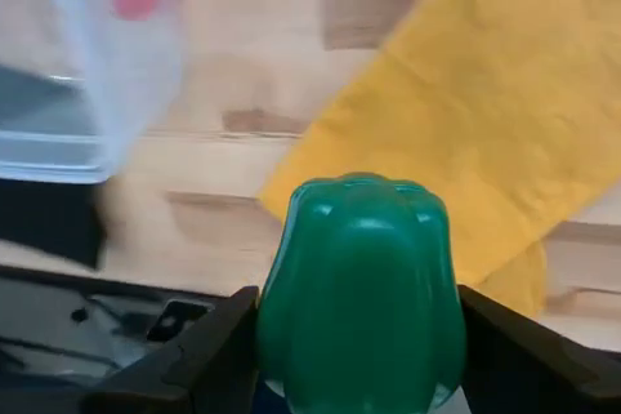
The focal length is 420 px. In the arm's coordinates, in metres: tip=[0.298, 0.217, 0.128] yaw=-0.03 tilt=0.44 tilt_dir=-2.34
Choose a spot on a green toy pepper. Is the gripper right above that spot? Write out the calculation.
Green toy pepper: pixel (360, 284)
Spot straight below the gripper: (359, 305)
Error right in the picture ≈ 0.003 m
Error up in the picture ≈ 0.028 m
Picture right, in the arm's axes = (cos(yaw), sin(yaw)) = (cos(-0.03), sin(-0.03)) = (1.000, -0.030)
Picture up, in the arm's axes = (-sin(yaw), cos(yaw)) = (0.030, 1.000)
Move = error right × picture right + error up × picture up = 0.003 × (1.000, -0.030) + 0.028 × (0.030, 1.000) = (0.004, 0.028) m
New position = tip + move = (0.298, 0.217) + (0.004, 0.028) = (0.302, 0.245) m
Distance to move = √(0.004² + 0.028²) = 0.028 m
Lined up (within 0.02 m)? 0.028 ≥ 0.02, so no
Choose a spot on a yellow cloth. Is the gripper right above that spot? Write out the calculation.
Yellow cloth: pixel (544, 129)
Spot straight below the gripper: (359, 305)
Error right in the picture ≈ 0.055 m
Error up in the picture ≈ 0.004 m
Picture right, in the arm's axes = (cos(yaw), sin(yaw)) = (cos(-0.03), sin(-0.03)) = (1.000, -0.030)
Picture up, in the arm's axes = (-sin(yaw), cos(yaw)) = (0.030, 1.000)
Move = error right × picture right + error up × picture up = 0.055 × (1.000, -0.030) + 0.004 × (0.030, 1.000) = (0.055, 0.002) m
New position = tip + move = (0.298, 0.217) + (0.055, 0.002) = (0.353, 0.219) m
Distance to move = √(0.055² + 0.002²) = 0.055 m
Lined up (within 0.02 m)? 0.055 ≥ 0.02, so no
